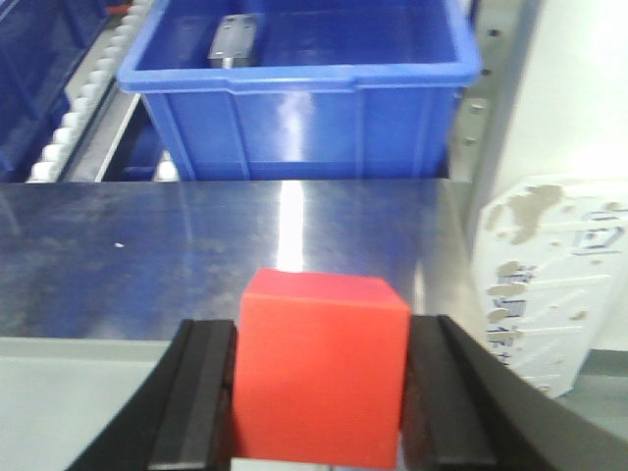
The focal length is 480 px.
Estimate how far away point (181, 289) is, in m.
0.45
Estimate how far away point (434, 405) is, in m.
0.08
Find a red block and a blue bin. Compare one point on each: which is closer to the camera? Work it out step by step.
Red block: at (324, 338), depth ≈ 9.4 cm
Blue bin: at (347, 93), depth ≈ 48.8 cm
Depths: 9.4 < 48.8
Answer: red block
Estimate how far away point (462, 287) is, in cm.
44.1
